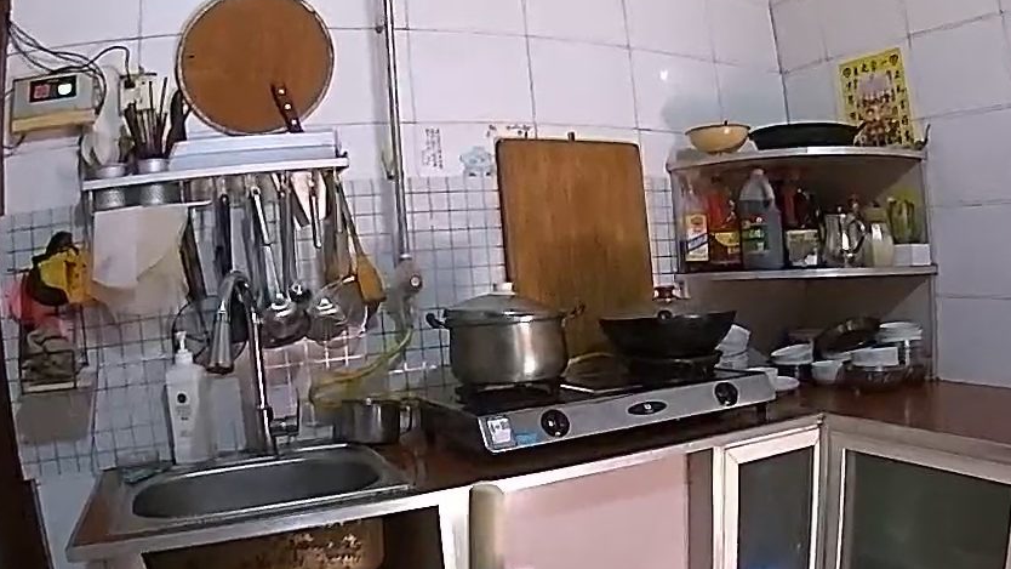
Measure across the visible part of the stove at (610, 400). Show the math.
True size: about 77.9 cm
Edge pixels: (424, 420), (771, 384)
Size in pixels = sqrt((771 - 424)^2 + (420 - 384)^2) = 349 px
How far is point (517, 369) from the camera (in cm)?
147.0
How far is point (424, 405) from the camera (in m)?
1.63
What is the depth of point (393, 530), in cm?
137.9
